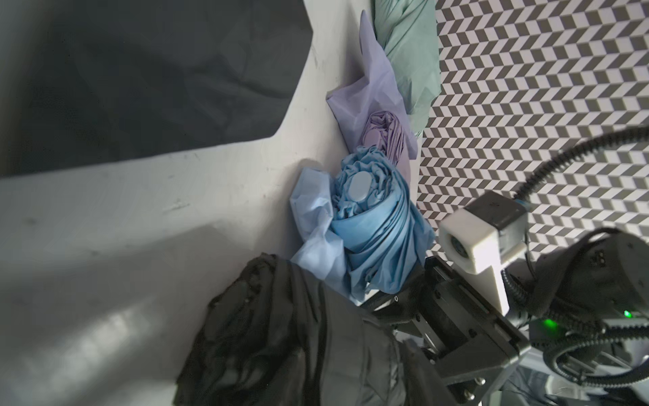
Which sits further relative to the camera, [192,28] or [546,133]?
[546,133]

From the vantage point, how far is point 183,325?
3.50 inches

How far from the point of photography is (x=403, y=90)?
0.750 feet

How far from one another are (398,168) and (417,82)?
0.085 meters

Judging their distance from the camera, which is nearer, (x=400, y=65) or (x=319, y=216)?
(x=319, y=216)

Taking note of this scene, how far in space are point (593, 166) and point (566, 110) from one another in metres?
0.134

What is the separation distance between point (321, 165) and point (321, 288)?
93 millimetres

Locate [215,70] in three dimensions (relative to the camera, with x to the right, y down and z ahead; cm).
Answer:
(-3.6, -3.9, 6.5)

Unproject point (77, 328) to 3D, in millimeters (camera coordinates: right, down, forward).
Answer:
(-72, 29, 62)

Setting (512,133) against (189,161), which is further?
(512,133)

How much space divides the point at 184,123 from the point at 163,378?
87 mm

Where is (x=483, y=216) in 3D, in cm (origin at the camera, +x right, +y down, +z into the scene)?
(9.3, 0.1, 14.8)

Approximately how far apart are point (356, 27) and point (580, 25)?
1.829 feet

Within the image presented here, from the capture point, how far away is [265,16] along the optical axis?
0.232ft

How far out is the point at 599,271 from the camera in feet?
0.528

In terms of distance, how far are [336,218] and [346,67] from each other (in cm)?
11.5

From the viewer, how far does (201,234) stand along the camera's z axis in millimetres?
90

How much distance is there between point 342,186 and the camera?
159mm

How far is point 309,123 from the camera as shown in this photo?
146 mm

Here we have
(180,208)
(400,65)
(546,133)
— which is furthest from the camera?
(546,133)

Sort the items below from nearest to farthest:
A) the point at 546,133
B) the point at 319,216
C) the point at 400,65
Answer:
the point at 319,216 < the point at 400,65 < the point at 546,133

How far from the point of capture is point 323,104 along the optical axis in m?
0.158

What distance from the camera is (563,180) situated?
1.750 feet
